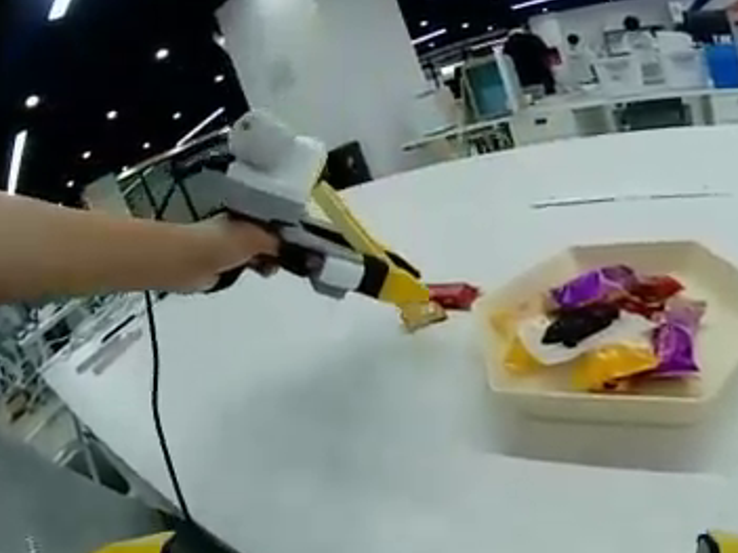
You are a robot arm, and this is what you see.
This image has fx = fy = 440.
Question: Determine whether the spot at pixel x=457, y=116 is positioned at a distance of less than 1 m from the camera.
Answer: nope

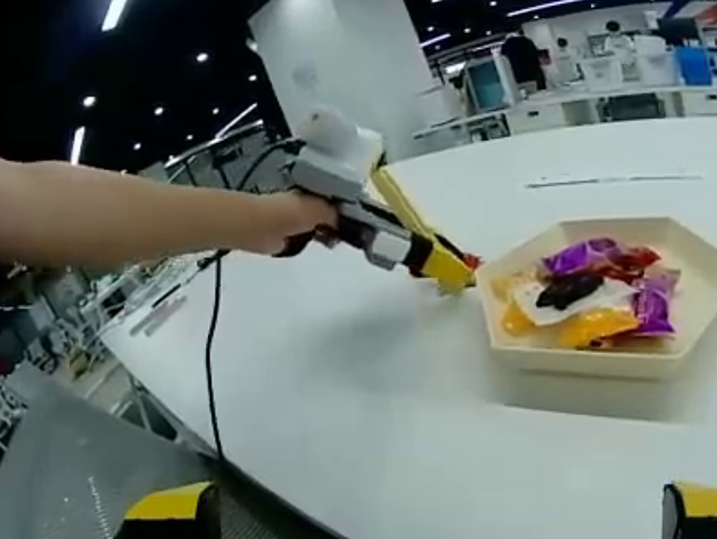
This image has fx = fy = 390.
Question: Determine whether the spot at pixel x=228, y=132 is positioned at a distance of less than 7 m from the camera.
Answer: yep

